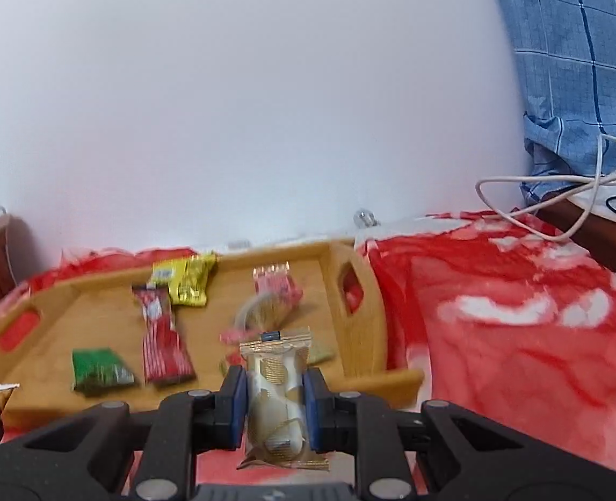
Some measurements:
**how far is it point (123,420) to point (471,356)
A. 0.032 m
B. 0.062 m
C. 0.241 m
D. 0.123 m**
C. 0.241 m

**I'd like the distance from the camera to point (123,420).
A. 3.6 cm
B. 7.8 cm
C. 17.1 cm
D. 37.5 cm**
B. 7.8 cm

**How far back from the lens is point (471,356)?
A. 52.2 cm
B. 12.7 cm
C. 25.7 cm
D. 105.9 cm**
C. 25.7 cm

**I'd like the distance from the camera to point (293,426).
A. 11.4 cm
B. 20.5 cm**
A. 11.4 cm

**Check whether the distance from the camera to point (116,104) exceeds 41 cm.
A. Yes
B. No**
A. Yes

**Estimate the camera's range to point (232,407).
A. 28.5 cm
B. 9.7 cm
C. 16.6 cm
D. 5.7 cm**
B. 9.7 cm

